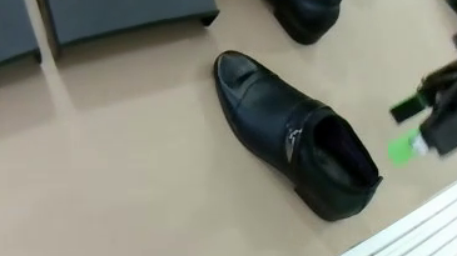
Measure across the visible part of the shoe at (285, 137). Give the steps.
True size ≈ 10.0 cm
Edge pixels: (264, 160), (319, 102)
Size in pixels = √((319 - 264)² + (160 - 102)²) = 80 px
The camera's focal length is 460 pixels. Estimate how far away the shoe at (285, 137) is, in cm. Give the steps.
Depth = focal length × true size / size in pixels = 460 × 10.0 / 80 = 57.5 cm
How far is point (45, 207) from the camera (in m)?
0.49
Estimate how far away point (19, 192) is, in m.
0.49
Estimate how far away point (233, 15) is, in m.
0.65
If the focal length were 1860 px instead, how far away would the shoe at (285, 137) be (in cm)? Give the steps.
Depth = focal length × true size / size in pixels = 1860 × 10.0 / 80 = 232.5 cm
